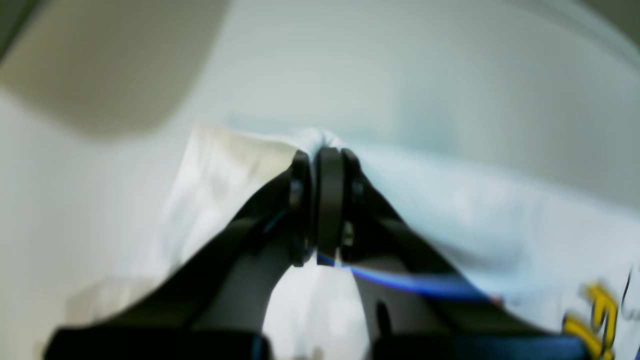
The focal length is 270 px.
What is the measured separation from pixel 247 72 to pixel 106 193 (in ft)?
0.432

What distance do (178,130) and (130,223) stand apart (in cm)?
7.0

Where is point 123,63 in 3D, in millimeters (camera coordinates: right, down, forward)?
(-150, -89, 199)

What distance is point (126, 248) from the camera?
0.553 feet

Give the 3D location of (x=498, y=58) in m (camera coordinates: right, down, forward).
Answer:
(0.178, -0.128, 0.277)

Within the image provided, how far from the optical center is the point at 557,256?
230 millimetres

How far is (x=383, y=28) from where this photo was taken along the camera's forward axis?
10.05 inches

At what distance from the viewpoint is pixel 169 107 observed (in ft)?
0.649

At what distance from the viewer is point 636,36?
12.59 inches

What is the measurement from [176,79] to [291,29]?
104 millimetres

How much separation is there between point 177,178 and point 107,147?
2.06 inches

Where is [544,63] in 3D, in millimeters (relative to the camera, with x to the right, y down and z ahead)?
(235, -129, 288)

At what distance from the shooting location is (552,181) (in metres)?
0.250

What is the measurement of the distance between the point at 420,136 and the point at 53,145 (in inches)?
10.55

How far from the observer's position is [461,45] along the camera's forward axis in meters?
0.271

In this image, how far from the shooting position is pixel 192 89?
0.204m

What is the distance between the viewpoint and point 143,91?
0.198 meters

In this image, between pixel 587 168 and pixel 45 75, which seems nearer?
pixel 45 75

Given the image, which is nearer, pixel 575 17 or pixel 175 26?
pixel 175 26

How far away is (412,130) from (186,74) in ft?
0.613

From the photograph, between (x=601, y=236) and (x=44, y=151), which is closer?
(x=44, y=151)
